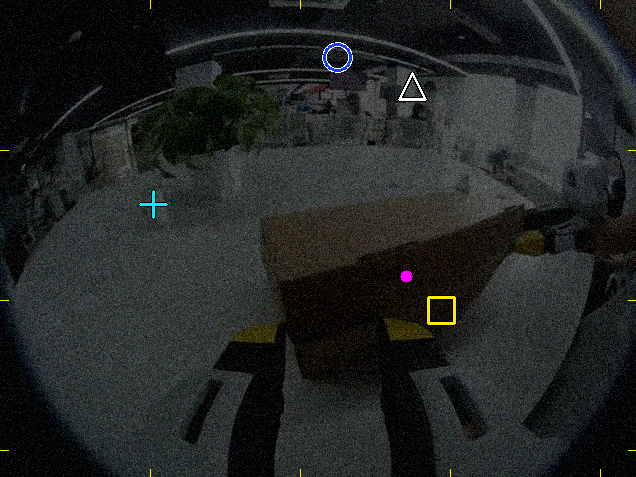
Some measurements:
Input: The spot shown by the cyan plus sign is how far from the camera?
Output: 13.4 inches.
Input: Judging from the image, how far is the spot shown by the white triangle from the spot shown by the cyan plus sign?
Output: 269.3 inches.
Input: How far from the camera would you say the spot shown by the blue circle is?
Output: 181.7 inches.
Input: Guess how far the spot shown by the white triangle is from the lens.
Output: 191.2 inches.
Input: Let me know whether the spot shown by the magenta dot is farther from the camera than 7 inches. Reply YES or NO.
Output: NO.
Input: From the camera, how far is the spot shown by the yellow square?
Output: 7.5 inches.
